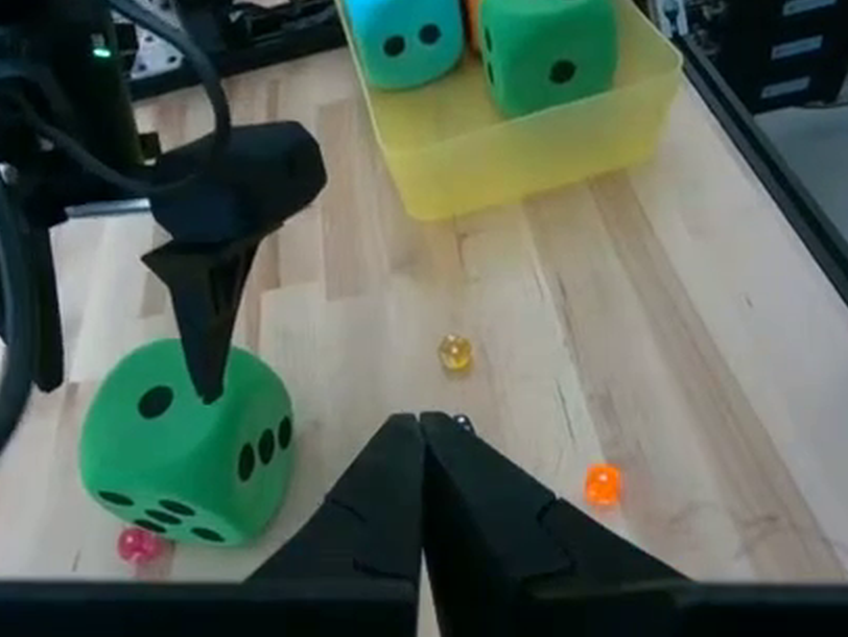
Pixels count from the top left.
Tell me whether the jaws would still fall short of the translucent yellow bin located at (470,159) once pushed 20cm along their axis. (Y/N)
Y

Give me the side offset to the translucent yellow bin located at (470,159), measured from the fingertips. Reply in plain English.
5.8cm right, approximately.

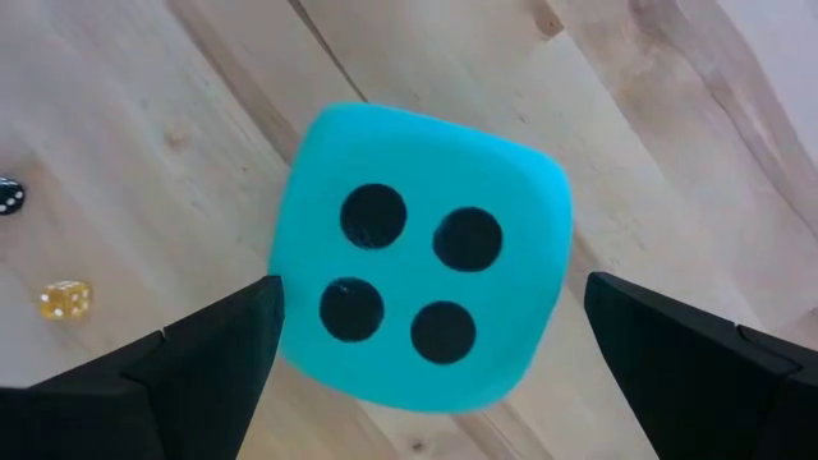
Tell me whether the jaws would still fall short of the soft orange-red die located at (67,294) once pushed 4cm along their axis. (Y/N)
Y

Give me the side offset to the teal die located at (418,260), measured from the fingertips. Reply in plain English.
0.8cm left, approximately.

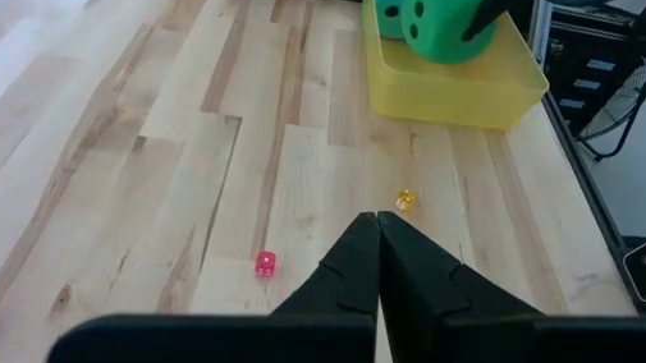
Tell me whether the jaws would still fall short of the translucent yellow bin located at (480,92) once pushed 40cm along their axis. (Y/N)
N

Give me the side offset to the translucent yellow bin located at (480,92), measured from the fingertips. Reply in plain English.
13.5cm right, approximately.

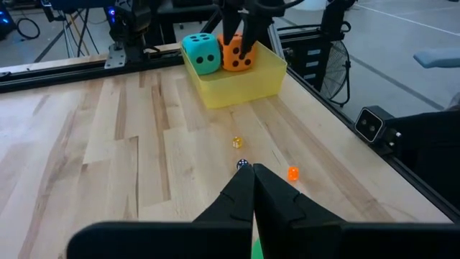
Tell me whether the jaws would still fall short of the translucent yellow bin located at (227,88) once pushed 90cm along their axis. (Y/N)
N

Give me the side offset to the translucent yellow bin located at (227,88), measured from the fingertips. Reply in plain English.
2.0cm left, approximately.

